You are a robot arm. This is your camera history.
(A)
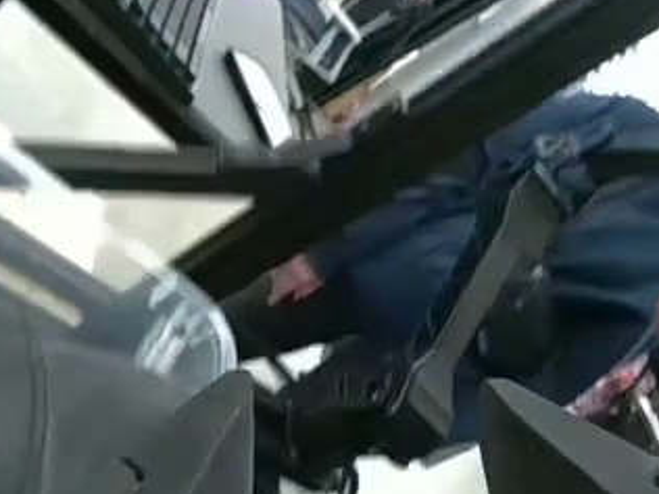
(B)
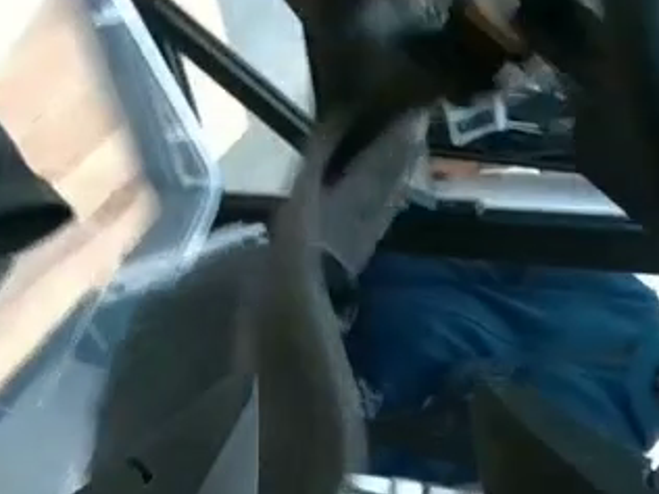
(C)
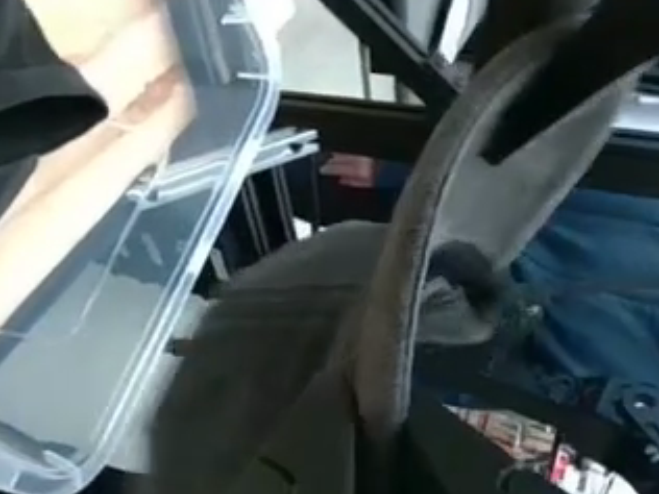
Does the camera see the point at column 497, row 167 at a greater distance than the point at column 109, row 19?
Nope
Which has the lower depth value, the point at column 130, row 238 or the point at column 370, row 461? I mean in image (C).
The point at column 370, row 461
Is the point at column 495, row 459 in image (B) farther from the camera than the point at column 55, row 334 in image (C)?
Nope
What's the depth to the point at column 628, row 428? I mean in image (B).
Approximately 1112 millimetres
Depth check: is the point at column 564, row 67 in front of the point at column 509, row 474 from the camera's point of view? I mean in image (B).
Nope
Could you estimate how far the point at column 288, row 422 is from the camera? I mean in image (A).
Approximately 623 millimetres
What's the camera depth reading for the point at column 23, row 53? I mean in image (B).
Approximately 479 millimetres
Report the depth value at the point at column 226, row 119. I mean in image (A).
Approximately 751 millimetres
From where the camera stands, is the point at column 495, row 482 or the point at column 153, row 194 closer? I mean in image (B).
The point at column 495, row 482
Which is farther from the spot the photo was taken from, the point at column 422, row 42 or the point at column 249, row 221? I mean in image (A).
The point at column 422, row 42
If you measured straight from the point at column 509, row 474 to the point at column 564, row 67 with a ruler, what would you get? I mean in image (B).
Approximately 104 millimetres
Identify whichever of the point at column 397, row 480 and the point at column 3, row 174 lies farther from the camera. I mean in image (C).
The point at column 3, row 174
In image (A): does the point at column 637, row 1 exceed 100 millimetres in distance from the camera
Yep
